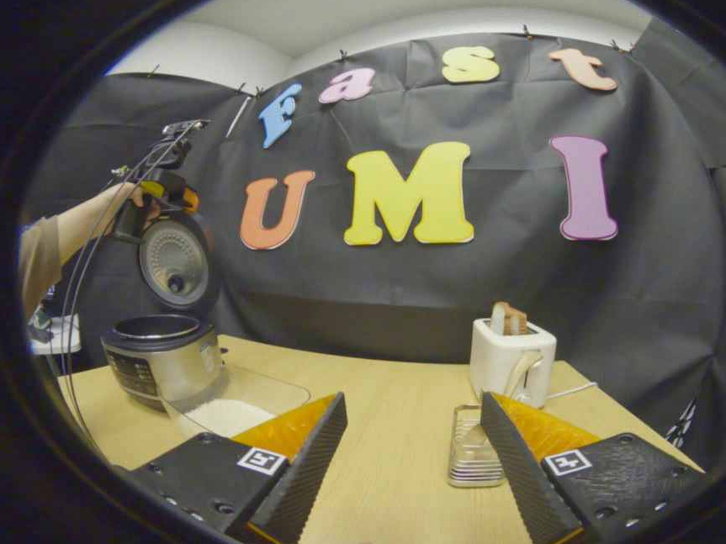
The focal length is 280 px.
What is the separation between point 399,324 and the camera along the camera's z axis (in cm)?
69.4

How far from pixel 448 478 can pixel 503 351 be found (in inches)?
9.19

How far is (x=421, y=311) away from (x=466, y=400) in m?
0.277

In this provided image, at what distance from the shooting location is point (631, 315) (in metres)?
0.419

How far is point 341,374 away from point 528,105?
0.933 m

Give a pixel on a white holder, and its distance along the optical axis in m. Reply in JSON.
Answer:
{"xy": [511, 360], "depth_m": 0.361}

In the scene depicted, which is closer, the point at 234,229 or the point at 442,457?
the point at 442,457

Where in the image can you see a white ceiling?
(349, 2)

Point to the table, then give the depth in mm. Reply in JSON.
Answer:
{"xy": [400, 465], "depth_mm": 272}

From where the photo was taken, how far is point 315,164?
0.860m

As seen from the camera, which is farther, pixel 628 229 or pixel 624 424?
pixel 628 229

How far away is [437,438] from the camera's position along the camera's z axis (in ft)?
1.085

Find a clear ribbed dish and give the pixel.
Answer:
(474,456)

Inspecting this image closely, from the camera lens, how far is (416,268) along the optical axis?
0.666 m

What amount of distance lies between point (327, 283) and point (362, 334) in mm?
186

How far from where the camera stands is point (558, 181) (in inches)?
19.36

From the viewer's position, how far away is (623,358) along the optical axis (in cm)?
41.9

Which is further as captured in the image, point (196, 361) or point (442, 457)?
point (196, 361)

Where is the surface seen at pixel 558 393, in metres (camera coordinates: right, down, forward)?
(0.382, 0.271, 0.401)

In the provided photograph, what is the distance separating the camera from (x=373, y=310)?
71.8 cm

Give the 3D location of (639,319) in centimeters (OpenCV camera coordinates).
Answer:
(65.1, 11.2, 40.2)
